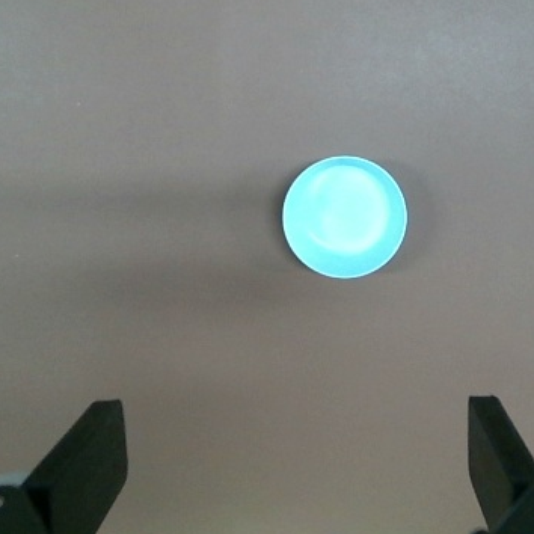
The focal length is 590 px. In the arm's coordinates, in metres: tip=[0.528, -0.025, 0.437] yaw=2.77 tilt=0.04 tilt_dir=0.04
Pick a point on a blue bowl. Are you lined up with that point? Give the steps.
Blue bowl: pixel (344, 219)
Going straight down, the gripper lands at: (335, 198)
Error right in the picture ≈ 0.010 m
Error up in the picture ≈ -0.023 m
Picture right, in the arm's axes = (cos(yaw), sin(yaw)) = (cos(2.77), sin(2.77)) = (-0.932, 0.363)
Picture up, in the arm's axes = (-sin(yaw), cos(yaw)) = (-0.363, -0.932)
Move = error right × picture right + error up × picture up = 0.010 × (-0.932, 0.363) + (-0.023) × (-0.363, -0.932) = (-0.001, 0.025) m
Goal = tip + move = (0.528, -0.025) + (-0.001, 0.025) = (0.527, 0.000) m
Length of the move = √((-0.001)² + 0.025²) = 0.025 m
Lined up (within 0.02 m)? 0.025 ≥ 0.02, so no
